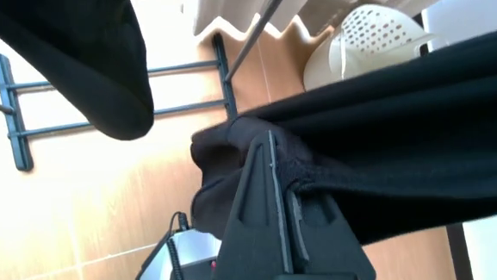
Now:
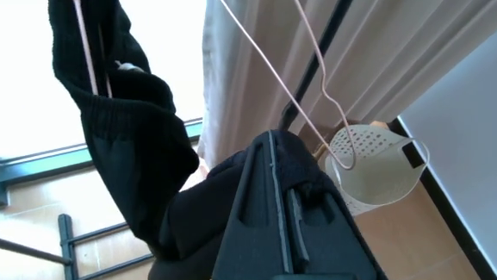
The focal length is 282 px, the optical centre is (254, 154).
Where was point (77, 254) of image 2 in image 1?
[21, 104]
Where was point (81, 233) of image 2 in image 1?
[24, 81]
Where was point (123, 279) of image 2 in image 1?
[79, 140]
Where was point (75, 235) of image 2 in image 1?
[16, 81]
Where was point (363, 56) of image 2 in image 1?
out of view
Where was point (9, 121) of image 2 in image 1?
out of view
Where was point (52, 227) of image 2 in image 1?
out of view
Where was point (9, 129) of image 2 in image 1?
out of view
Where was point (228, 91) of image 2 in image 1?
out of view
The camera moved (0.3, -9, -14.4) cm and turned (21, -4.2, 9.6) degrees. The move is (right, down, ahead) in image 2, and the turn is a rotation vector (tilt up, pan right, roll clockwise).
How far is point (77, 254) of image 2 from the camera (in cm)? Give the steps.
In image 1: (21, 104)
Lens distortion: small
With the camera's turn undone = (21, 104) rotated by (-21, 4.2, -9.6) degrees = (52, 245)
Disparity in x = 52 - 77 = -25 px
Pixels from centre = 52 - 254 = -202 px
Depth = (focal length * move right - pixels from centre * move ahead) / disparity = (282 * 0.3 - (-202) * (-14.4)) / (-25) = (84.6 - 2908.8) / (-25) = -2824.2 / (-25) = 113.0 cm
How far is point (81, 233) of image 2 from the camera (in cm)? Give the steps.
In image 1: (24, 81)
Lens distortion: small
With the camera's turn undone = (24, 81) rotated by (-21, 4.2, -9.6) degrees = (57, 222)
Disparity in x = 57 - 81 = -24 px
Pixels from centre = 57 - 254 = -197 px
Depth = (focal length * move right - pixels from centre * move ahead) / disparity = (282 * 0.3 - (-197) * (-14.4)) / (-24) = (84.6 - 2836.8) / (-24) = -2752.2 / (-24) = 114.7 cm
